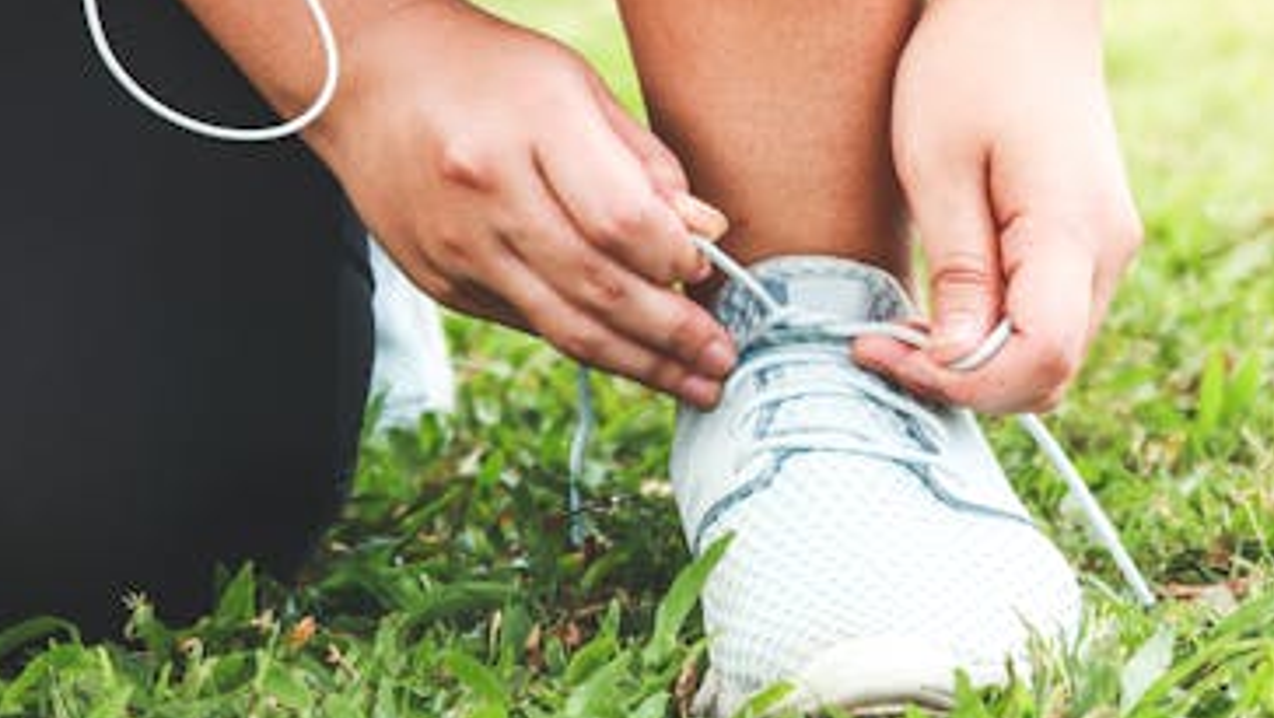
how far is it the spot at [820, 376] to the white sneaker at [852, 516]

approx. 4.5 cm

Estimate the camera's range to the white sneaker at [852, 516].

approx. 98.5 cm

What's the camera's distance to the spot at [747, 215]?

approx. 102.5 cm

Is the separation between the spot at [841, 684] and the camera under 66 cm?

no

depth from camera for the spot at [820, 376]

approx. 101.2 cm

What's the camera's distance to the spot at [446, 600]?

approx. 107.3 cm

How far is the spot at [841, 684] to the spot at [446, 600]?

approx. 15.7 cm

